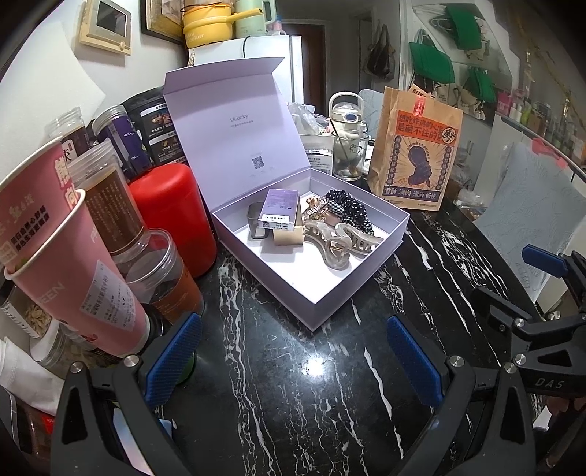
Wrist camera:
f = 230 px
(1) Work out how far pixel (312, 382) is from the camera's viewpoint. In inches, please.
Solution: 8.2
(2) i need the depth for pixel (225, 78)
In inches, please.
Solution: 12.0
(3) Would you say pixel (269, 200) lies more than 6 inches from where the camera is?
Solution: Yep.
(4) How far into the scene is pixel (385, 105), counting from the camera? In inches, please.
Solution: 12.7
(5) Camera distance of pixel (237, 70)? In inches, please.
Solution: 11.7
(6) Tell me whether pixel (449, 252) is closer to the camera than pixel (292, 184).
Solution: Yep.
